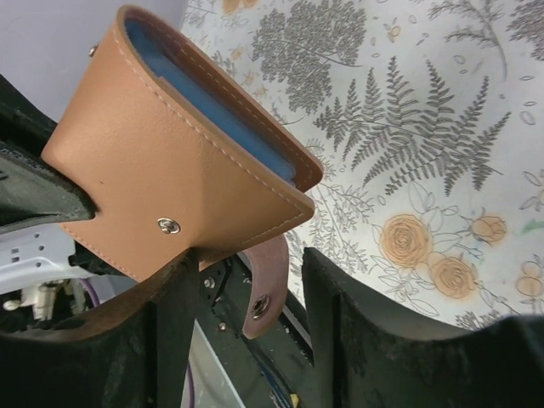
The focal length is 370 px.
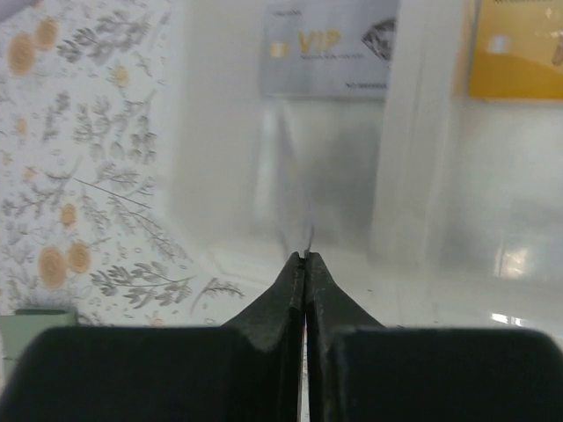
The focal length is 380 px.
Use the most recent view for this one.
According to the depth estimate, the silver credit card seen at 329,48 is 22.1 cm from the camera.
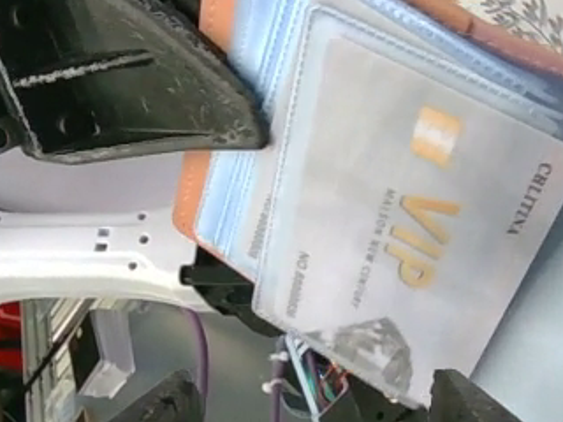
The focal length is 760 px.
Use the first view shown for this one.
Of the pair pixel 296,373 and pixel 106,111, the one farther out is pixel 296,373.
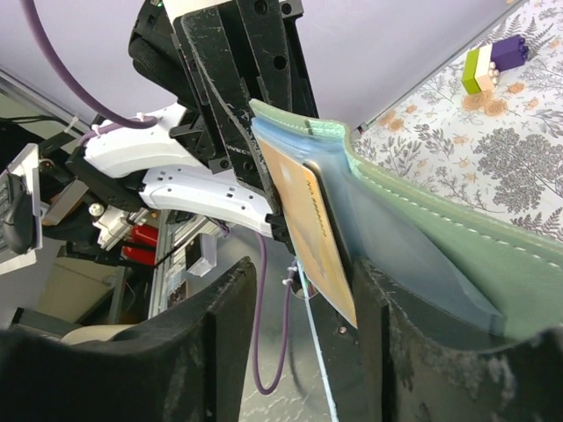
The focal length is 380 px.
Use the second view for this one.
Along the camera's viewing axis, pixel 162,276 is 29.8 cm out.
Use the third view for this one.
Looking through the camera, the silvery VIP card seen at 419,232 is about 15.8 cm away.
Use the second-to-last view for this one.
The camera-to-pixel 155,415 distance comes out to 11.5 cm.
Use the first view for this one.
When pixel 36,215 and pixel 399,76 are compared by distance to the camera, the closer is pixel 36,215.
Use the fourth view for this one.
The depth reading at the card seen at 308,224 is 16.0 cm.
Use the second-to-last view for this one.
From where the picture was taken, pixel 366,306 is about 17.8 cm away.
